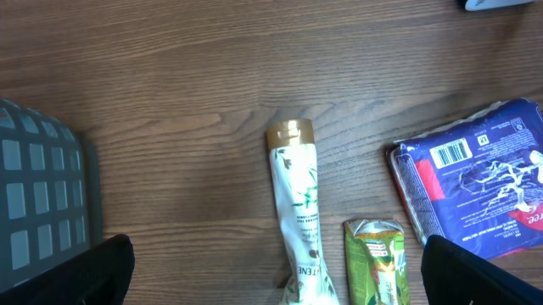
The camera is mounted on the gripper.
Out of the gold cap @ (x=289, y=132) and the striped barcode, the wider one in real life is the gold cap.
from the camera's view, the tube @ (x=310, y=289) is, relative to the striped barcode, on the left.
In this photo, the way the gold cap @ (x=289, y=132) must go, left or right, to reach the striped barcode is right.
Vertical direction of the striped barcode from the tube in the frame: up
